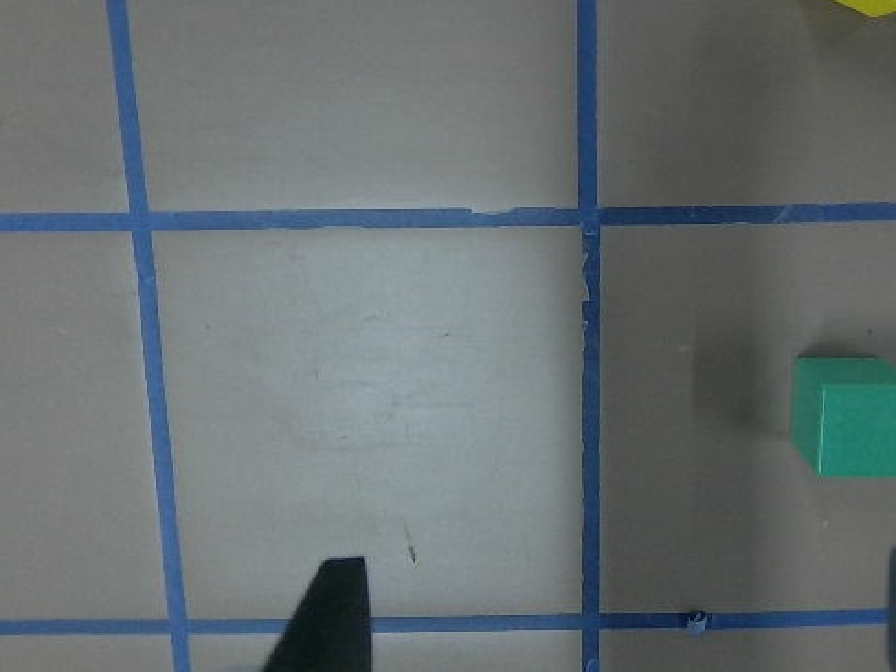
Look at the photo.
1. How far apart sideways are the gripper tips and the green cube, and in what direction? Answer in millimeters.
133 millimetres right
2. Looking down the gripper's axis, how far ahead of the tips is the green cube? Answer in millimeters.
259 millimetres
